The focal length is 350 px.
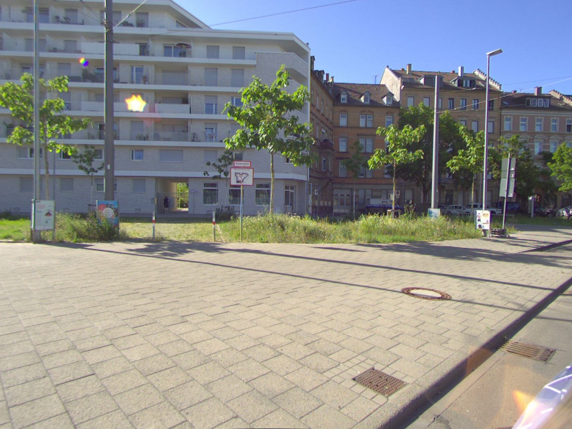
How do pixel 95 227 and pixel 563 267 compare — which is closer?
pixel 563 267

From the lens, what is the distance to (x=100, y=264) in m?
7.17

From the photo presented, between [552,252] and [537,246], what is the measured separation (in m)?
1.95

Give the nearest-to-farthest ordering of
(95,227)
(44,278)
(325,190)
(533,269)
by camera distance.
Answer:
(44,278) → (533,269) → (95,227) → (325,190)

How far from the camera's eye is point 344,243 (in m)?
11.6

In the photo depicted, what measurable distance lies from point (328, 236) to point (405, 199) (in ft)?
146

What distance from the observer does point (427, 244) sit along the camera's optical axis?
40.0 ft

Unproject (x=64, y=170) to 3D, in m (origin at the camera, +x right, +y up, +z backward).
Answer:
(-22.54, 4.29, -35.09)

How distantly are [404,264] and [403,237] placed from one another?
549 centimetres

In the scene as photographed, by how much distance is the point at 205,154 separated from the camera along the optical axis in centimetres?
3663

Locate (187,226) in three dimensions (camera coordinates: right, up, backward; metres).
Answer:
(-4.91, -0.56, -17.50)

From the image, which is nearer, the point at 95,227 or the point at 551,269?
the point at 551,269

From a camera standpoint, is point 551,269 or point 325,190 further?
point 325,190

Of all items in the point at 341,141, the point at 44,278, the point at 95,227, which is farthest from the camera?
the point at 341,141

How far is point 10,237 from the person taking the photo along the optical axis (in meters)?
11.3

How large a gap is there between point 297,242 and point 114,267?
6.21 meters

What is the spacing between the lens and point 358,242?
1206 centimetres

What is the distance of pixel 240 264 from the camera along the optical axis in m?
7.58

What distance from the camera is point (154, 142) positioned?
116 ft

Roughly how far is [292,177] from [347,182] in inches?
672

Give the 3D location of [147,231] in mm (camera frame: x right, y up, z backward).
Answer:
(-5537, -666, -13927)

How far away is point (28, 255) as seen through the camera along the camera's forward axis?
26.3 feet

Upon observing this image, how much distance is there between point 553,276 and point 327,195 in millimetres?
42647
